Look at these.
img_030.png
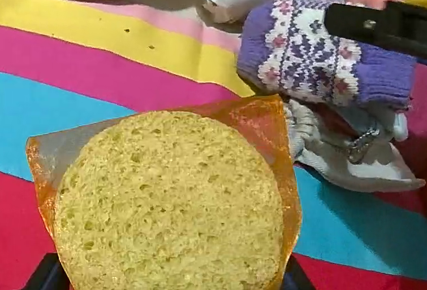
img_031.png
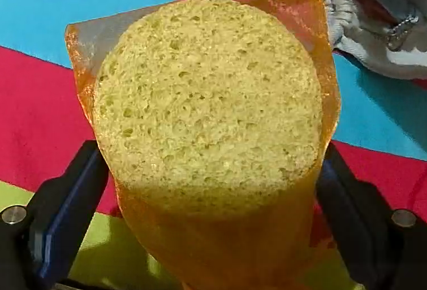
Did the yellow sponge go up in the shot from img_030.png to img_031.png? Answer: Yes.
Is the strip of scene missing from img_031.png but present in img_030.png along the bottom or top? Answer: Top.
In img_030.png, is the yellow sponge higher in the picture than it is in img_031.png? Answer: No.
